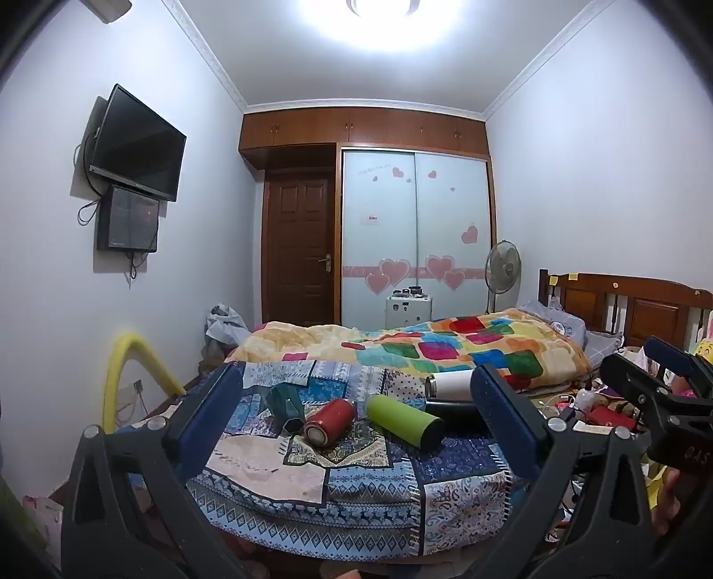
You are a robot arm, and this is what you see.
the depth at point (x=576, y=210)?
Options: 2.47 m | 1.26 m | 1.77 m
1.26 m
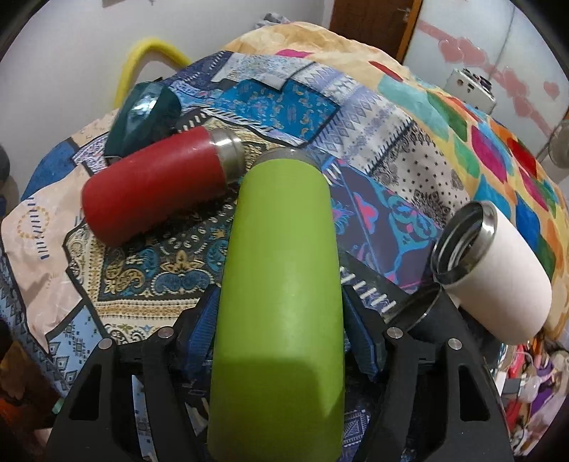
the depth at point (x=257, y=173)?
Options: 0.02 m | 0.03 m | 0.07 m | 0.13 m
0.13 m
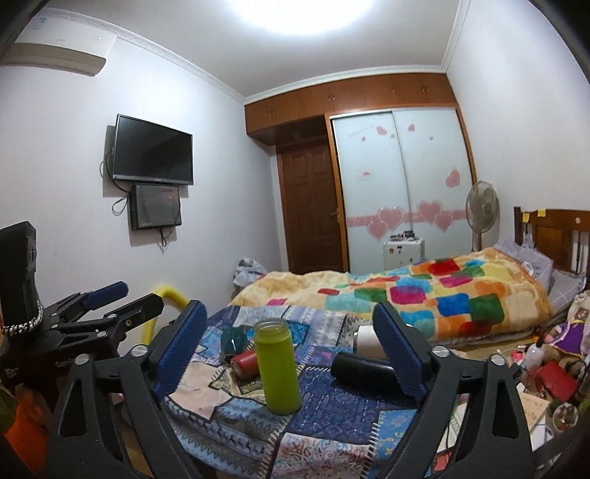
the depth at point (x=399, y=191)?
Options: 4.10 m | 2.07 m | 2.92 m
2.07 m
